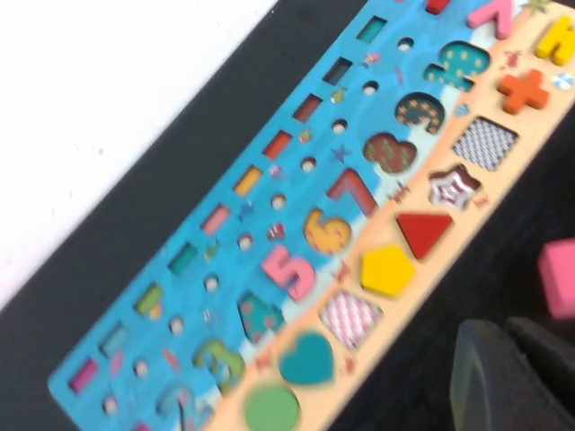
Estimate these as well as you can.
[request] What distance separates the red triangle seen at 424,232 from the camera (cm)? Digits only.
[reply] 36.4
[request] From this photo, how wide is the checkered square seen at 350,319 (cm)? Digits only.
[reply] 3.3
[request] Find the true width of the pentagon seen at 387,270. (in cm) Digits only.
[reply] 3.4
